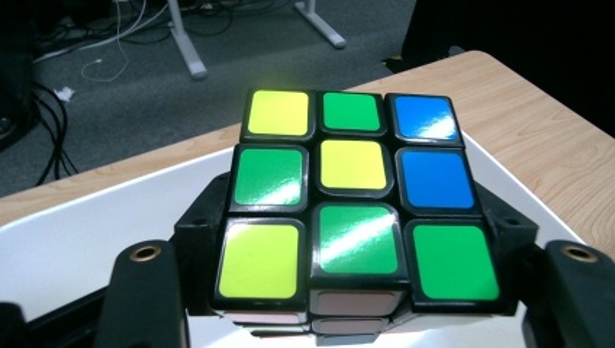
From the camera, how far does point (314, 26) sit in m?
1.75

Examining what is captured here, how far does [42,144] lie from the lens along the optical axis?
1.12 m

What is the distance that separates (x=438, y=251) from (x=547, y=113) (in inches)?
19.72

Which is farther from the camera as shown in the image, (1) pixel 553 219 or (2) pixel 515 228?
(1) pixel 553 219

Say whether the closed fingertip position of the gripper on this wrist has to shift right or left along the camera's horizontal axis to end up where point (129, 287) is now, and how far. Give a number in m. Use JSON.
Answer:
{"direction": "left", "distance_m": 0.043}

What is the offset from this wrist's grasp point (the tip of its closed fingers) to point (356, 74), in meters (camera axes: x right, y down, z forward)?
(0.231, -0.485, 1.407)

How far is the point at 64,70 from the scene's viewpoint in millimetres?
1368

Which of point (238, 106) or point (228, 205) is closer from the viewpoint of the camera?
point (228, 205)

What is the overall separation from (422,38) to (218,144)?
1.32m

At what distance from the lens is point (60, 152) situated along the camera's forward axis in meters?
1.10

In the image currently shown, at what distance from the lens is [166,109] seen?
127.5 cm

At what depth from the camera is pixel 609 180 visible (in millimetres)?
377

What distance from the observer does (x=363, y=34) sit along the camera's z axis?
1.76 meters

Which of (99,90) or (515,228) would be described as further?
(99,90)

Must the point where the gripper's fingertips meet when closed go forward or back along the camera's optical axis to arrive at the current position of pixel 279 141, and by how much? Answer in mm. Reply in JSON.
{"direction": "back", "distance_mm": 28}

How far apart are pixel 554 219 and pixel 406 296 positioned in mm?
137

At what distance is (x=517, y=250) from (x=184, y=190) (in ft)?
0.49

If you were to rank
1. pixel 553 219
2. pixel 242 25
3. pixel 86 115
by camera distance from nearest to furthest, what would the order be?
pixel 553 219 → pixel 86 115 → pixel 242 25

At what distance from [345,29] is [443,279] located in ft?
6.27

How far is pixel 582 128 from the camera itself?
1.417ft

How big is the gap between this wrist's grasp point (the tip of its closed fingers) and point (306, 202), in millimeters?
39

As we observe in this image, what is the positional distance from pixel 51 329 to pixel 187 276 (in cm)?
2.6

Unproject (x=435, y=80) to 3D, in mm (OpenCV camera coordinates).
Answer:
(194, -139, 468)

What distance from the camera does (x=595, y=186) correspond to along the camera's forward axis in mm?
370

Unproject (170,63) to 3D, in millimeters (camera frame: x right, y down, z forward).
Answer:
(-632, -515, 1455)

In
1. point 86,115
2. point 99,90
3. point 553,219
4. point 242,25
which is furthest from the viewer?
point 242,25

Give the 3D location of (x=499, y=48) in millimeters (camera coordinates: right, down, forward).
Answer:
(700, -452, 1126)
